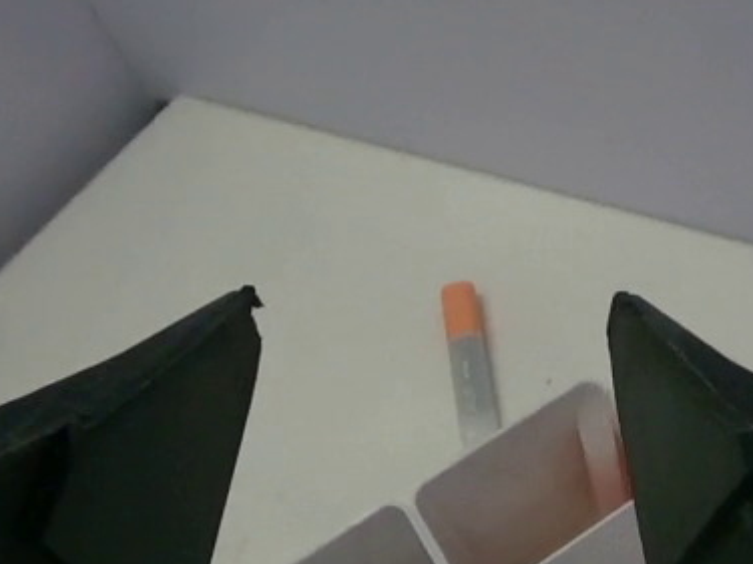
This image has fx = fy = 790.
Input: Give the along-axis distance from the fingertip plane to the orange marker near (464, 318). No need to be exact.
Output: 20 centimetres from the fingertips.
